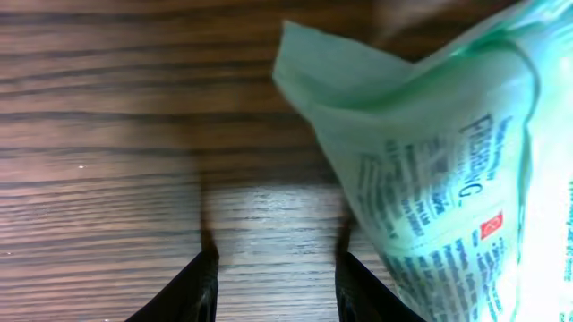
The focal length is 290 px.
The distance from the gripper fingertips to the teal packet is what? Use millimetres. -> 61 millimetres
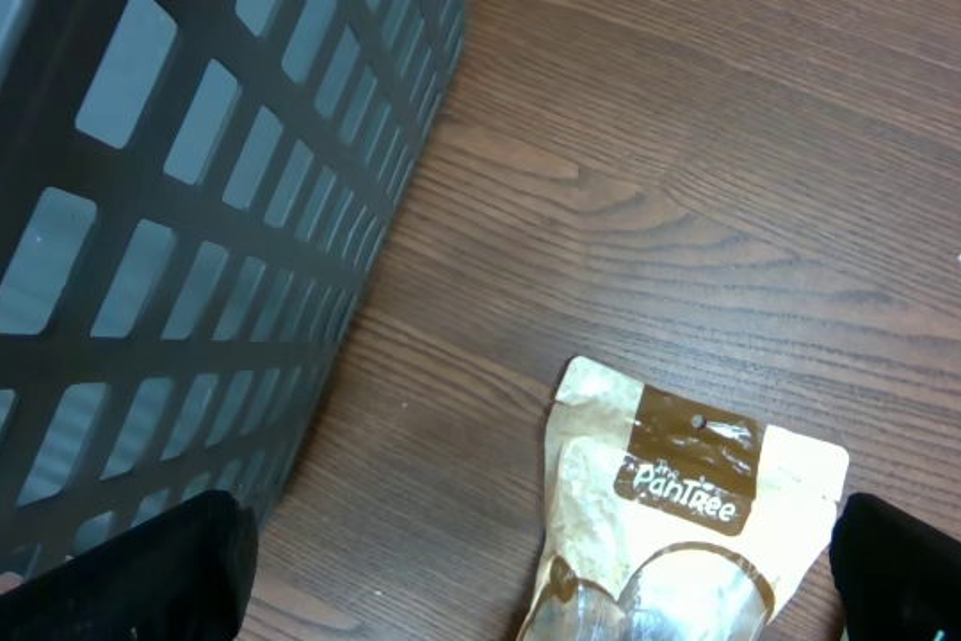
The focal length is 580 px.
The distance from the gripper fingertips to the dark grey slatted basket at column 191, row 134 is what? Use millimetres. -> 106 millimetres
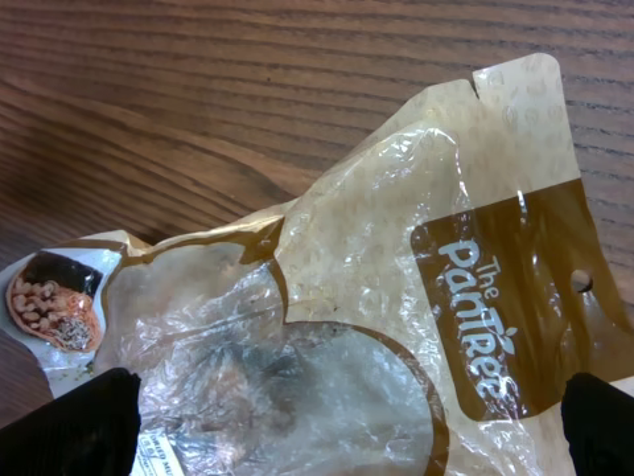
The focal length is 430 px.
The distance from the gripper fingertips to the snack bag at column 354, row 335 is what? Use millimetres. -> 51 millimetres
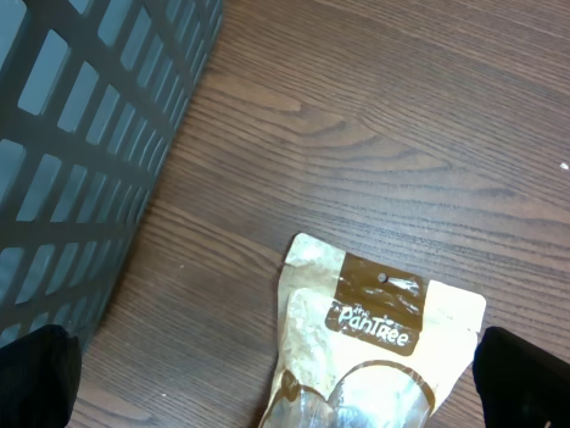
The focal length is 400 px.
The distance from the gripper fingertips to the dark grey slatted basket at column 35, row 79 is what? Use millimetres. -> 106 millimetres
